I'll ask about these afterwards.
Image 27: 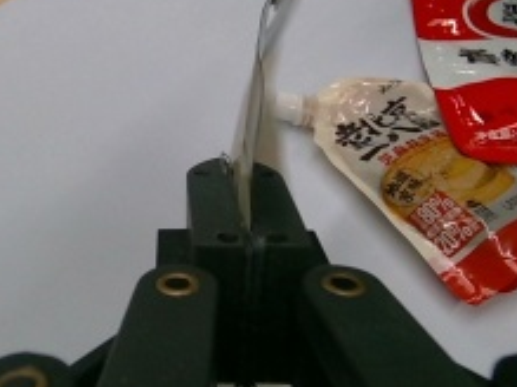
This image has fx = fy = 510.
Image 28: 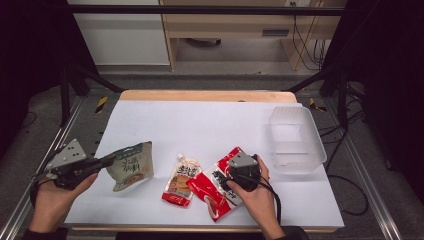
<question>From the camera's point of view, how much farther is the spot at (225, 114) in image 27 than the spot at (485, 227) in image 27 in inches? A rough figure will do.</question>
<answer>Approximately 3 inches.</answer>
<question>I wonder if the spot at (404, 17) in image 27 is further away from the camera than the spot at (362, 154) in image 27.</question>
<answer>Yes.</answer>
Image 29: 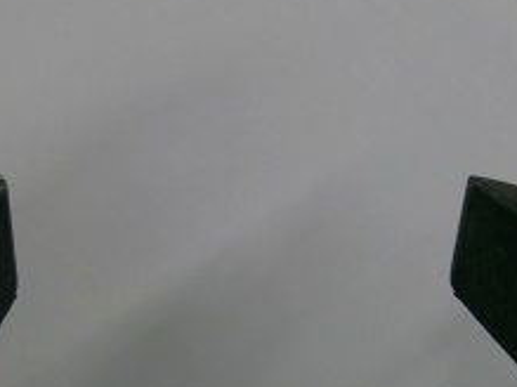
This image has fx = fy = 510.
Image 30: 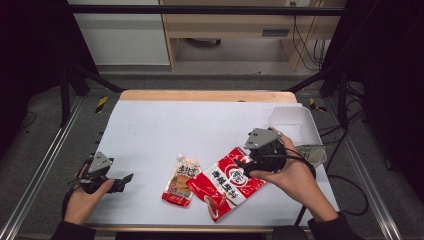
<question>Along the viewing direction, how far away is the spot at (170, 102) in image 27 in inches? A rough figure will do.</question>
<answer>Approximately 14 inches.</answer>
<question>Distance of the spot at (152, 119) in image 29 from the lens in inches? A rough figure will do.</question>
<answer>Approximately 7 inches.</answer>
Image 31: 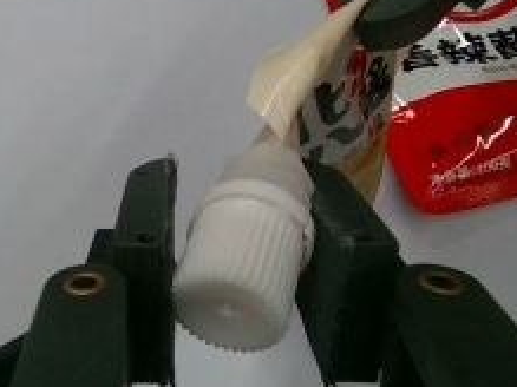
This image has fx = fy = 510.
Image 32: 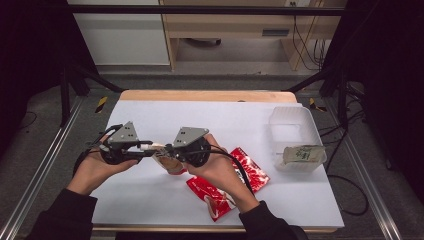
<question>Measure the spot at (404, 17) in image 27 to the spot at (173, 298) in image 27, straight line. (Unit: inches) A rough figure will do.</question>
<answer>Approximately 15 inches.</answer>
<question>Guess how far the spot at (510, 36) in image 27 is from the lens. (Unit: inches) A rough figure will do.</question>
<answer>Approximately 15 inches.</answer>
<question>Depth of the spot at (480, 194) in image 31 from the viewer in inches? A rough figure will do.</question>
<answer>Approximately 10 inches.</answer>
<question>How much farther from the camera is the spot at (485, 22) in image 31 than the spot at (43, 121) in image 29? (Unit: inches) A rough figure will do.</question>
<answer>6 inches.</answer>
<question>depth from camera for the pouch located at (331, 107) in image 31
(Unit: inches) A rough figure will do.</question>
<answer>Approximately 5 inches.</answer>
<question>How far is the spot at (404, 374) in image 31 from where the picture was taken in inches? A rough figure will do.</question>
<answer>Approximately 3 inches.</answer>
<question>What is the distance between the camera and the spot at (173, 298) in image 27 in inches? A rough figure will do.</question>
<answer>Approximately 3 inches.</answer>
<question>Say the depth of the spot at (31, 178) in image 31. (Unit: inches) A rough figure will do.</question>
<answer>Approximately 11 inches.</answer>
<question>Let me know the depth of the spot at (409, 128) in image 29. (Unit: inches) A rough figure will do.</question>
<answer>Approximately 7 inches.</answer>
